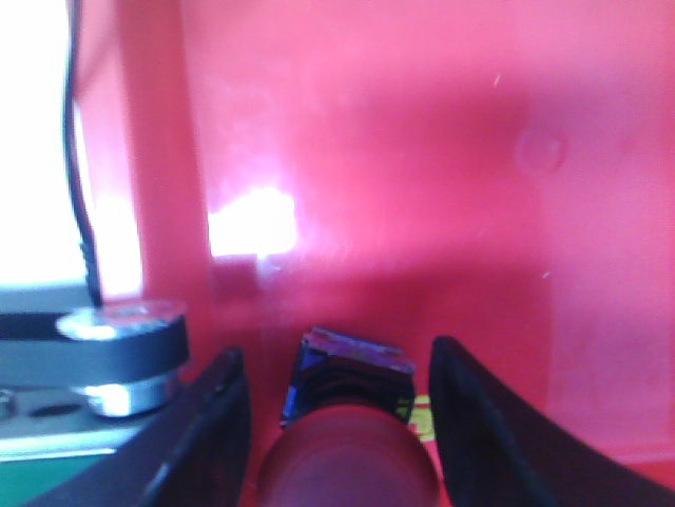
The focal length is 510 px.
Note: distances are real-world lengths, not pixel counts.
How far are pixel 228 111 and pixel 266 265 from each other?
5.2 cm

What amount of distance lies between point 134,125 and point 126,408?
0.272ft

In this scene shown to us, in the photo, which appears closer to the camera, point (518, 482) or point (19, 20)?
point (518, 482)

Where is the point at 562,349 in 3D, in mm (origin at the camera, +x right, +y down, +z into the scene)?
(75, 36, 177)

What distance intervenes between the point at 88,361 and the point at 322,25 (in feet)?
0.395

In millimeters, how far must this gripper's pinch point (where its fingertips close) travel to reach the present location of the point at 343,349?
47

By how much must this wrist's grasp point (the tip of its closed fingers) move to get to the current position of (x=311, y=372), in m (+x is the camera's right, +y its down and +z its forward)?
(-0.009, 0.007, 0.038)

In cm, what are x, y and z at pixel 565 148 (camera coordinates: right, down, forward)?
(7.4, -3.1, 17.1)

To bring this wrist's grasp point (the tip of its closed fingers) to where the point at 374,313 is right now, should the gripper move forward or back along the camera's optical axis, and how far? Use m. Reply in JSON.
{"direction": "forward", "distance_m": 0.058}

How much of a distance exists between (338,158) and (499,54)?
0.062 meters

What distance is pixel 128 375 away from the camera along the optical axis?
4.42 inches

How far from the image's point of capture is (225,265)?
0.570 ft

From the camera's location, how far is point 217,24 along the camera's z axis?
0.168 metres

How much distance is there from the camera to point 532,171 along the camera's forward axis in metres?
0.172

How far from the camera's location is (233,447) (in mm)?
96

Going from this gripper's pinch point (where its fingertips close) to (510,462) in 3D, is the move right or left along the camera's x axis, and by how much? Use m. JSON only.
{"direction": "right", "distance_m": 0.022}

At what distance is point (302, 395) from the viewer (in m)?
0.152

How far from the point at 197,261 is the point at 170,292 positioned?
0.016m

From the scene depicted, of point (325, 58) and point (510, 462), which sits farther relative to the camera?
point (325, 58)

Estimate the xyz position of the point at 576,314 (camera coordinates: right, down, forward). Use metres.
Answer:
(0.080, 0.024, 0.176)

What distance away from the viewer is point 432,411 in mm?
111

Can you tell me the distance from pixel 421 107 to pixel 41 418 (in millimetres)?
136

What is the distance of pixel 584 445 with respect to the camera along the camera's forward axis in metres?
0.074

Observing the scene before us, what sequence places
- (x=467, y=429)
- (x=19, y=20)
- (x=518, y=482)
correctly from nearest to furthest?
(x=518, y=482) < (x=467, y=429) < (x=19, y=20)

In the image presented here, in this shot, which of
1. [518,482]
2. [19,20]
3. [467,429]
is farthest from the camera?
[19,20]

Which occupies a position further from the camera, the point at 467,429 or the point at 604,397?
the point at 604,397

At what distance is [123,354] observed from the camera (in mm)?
112
